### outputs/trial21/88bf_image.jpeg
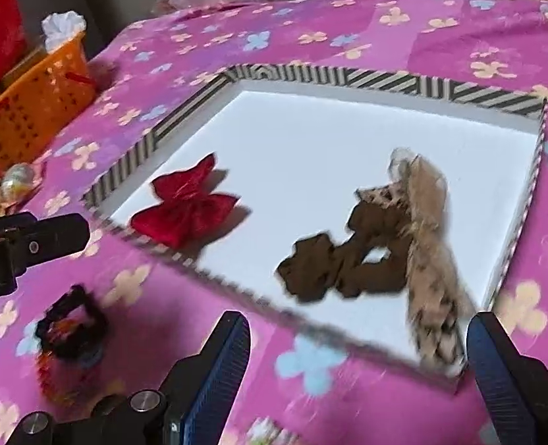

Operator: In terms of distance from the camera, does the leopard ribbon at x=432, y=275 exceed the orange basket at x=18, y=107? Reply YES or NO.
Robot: NO
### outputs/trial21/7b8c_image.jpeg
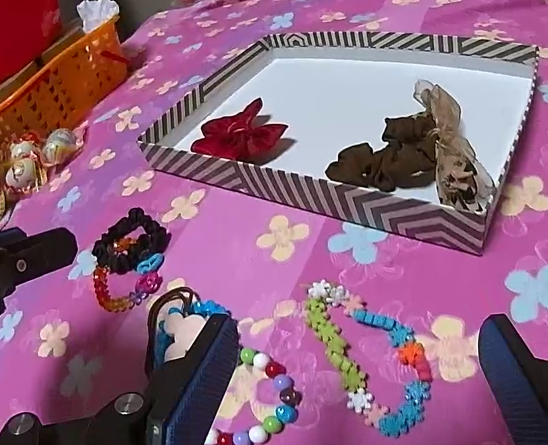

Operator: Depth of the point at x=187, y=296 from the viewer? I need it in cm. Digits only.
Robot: 26.0
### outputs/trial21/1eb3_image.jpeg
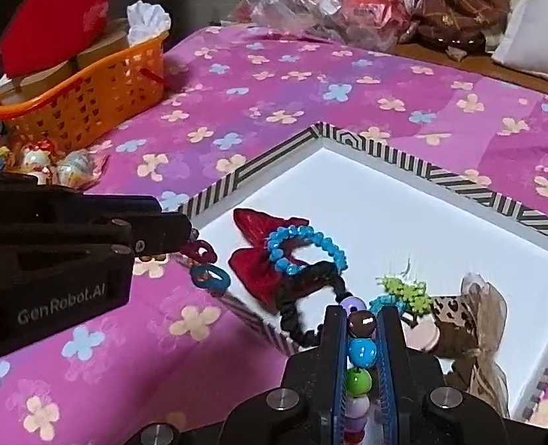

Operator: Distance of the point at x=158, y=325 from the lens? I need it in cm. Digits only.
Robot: 32.0
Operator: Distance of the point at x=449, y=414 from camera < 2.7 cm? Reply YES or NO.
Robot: NO
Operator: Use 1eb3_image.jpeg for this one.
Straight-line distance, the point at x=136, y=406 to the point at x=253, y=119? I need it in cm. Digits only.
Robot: 41.3
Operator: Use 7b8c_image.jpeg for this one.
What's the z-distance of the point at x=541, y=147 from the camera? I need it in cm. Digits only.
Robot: 25.1
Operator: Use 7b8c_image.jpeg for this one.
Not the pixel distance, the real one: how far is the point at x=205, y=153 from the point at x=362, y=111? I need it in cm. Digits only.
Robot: 14.4
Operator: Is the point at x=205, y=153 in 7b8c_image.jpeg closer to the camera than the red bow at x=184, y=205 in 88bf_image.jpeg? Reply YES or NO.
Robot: NO
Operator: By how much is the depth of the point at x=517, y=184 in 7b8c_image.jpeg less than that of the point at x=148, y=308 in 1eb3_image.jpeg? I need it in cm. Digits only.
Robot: 9.8
